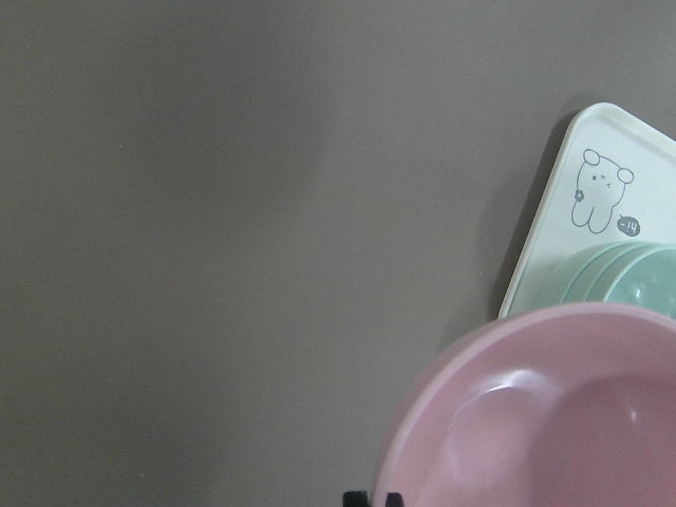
From the lens, pixel (646, 429) is about 19.9 centimeters away.
Between pixel (371, 382) and pixel (571, 481), the one closer to the camera is pixel (571, 481).
Between pixel (615, 434) and pixel (435, 245), the one more in the foreground is pixel (615, 434).
In this image, the depth of pixel (557, 174) is roughly 39.6 centimeters.
Pixel (583, 68) appears at a camera distance of 39.5 centimeters.
